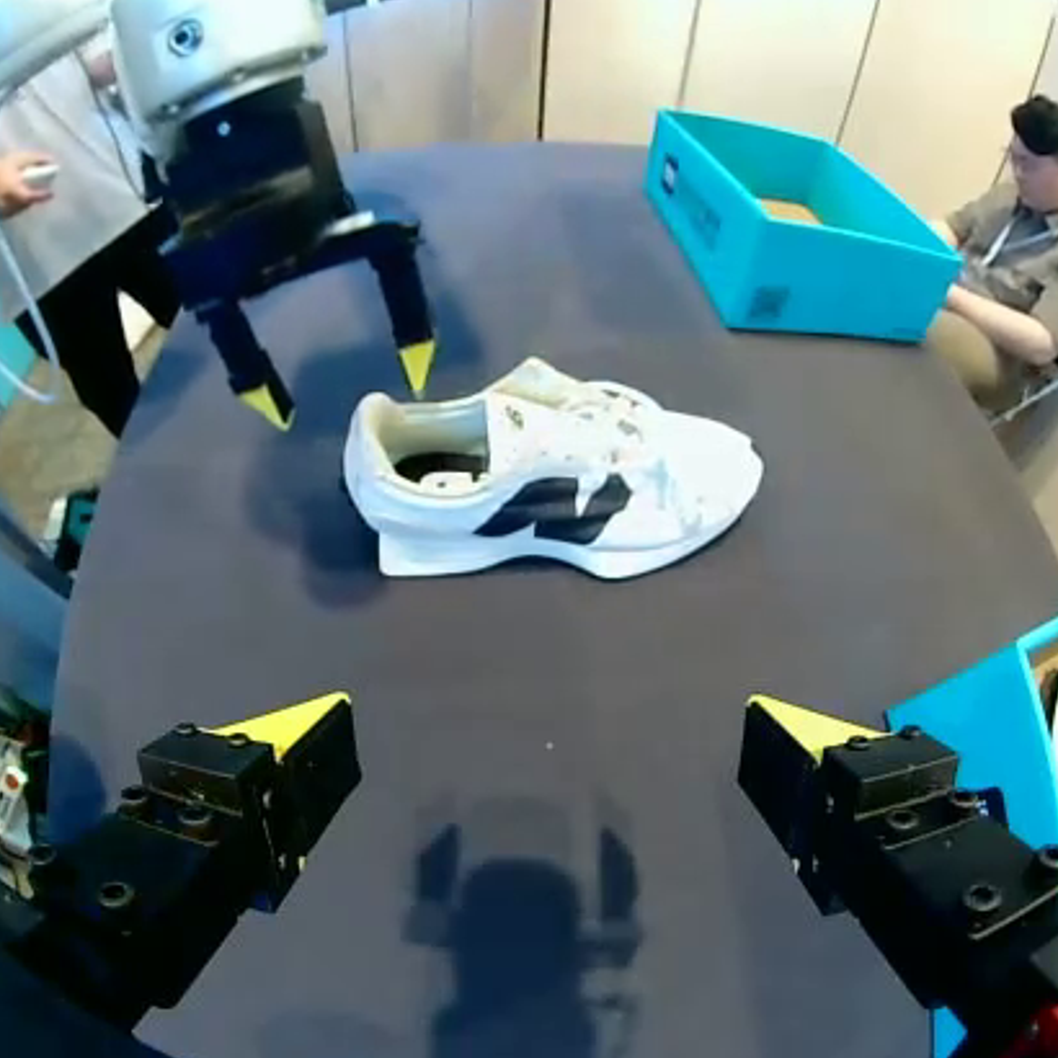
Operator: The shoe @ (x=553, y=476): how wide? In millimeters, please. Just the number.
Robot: 131
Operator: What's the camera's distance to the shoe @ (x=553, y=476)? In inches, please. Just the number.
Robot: 13
